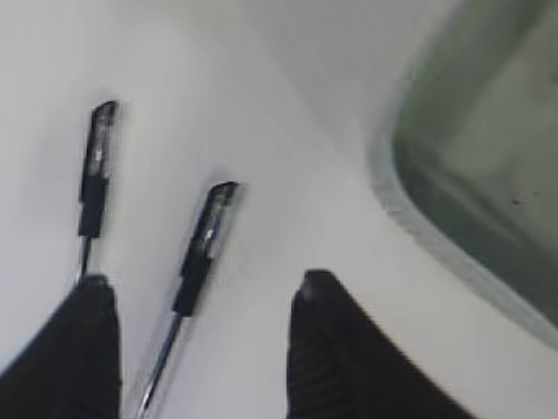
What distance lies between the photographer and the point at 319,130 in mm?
403

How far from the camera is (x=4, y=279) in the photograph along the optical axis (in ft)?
1.25

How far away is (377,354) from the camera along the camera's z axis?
0.10 meters

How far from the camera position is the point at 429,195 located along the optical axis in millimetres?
404

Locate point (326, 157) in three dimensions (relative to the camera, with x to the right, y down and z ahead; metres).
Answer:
(0.024, -0.026, 0.402)

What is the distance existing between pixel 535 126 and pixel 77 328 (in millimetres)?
355

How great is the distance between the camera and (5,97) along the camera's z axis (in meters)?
0.39

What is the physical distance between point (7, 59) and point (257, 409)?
210 mm

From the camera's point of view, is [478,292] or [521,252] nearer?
[478,292]

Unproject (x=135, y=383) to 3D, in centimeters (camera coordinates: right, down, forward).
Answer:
(-6.8, 8.1, 38.4)

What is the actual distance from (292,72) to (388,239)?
0.313 feet

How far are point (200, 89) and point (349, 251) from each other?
10.9 centimetres

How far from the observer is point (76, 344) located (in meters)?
0.09

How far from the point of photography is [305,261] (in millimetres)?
397

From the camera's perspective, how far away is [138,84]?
39.5 cm

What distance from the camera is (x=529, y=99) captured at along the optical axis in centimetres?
41.3

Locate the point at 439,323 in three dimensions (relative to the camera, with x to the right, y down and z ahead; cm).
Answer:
(7.6, 5.3, 40.2)

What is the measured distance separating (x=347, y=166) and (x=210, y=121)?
0.07m

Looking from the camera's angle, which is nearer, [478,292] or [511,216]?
[478,292]

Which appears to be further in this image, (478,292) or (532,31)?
(532,31)

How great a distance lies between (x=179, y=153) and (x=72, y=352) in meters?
0.31
